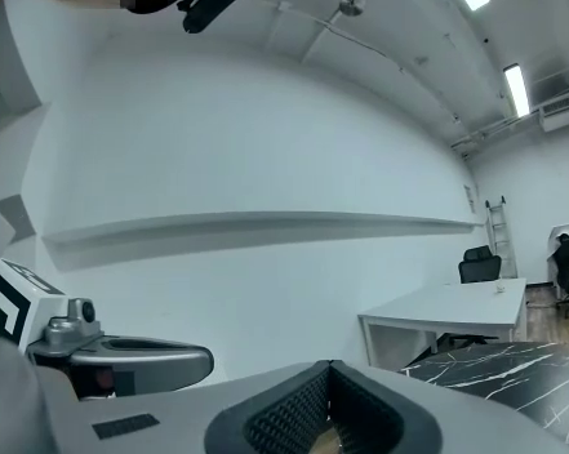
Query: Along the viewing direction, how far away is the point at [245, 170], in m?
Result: From the viewpoint of this photo, the point at [245, 170] is 1.10 m away.
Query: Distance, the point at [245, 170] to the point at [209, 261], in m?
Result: The distance from the point at [245, 170] to the point at [209, 261] is 0.52 m.
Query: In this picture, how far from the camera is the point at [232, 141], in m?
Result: The distance from the camera to the point at [232, 141] is 1.14 m.
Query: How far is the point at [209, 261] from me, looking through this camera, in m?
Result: Seen from the camera, the point at [209, 261] lies at a depth of 1.03 m.
